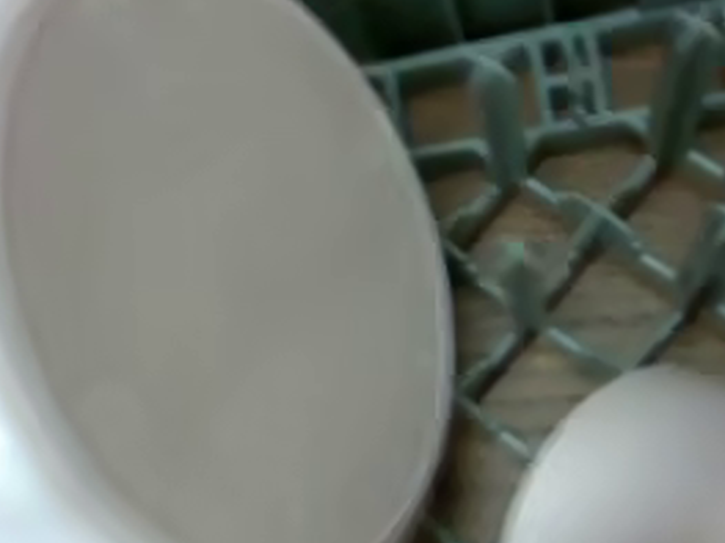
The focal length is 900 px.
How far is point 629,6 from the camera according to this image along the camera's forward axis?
319 millimetres

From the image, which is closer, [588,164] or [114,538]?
[114,538]

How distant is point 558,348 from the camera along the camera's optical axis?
1.008 feet

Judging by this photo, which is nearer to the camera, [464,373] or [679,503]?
[679,503]

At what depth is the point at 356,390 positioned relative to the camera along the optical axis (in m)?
0.23

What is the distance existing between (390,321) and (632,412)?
71 millimetres

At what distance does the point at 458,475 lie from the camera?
0.987 ft

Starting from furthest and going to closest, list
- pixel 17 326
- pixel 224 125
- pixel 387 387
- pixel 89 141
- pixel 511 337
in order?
1. pixel 511 337
2. pixel 387 387
3. pixel 224 125
4. pixel 89 141
5. pixel 17 326

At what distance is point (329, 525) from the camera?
20.4cm

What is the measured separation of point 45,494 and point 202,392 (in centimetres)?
4.3

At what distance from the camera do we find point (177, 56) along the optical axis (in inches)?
8.02

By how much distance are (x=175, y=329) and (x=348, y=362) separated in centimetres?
5.8

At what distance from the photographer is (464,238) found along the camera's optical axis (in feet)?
1.06

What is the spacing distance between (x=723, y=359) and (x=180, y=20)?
201 millimetres

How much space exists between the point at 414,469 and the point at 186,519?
0.08m

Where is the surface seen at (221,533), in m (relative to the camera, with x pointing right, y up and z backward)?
(-0.029, -0.054, -0.178)

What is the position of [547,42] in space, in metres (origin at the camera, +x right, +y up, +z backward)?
(0.064, 0.080, -0.327)

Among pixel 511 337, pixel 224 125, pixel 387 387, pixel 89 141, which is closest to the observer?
pixel 89 141

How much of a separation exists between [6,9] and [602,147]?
0.710 feet

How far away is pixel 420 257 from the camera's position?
265 mm

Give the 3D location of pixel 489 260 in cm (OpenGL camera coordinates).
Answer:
(4.4, 0.3, -32.0)

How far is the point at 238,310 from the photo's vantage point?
7.82 inches

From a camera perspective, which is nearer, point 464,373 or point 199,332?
point 199,332
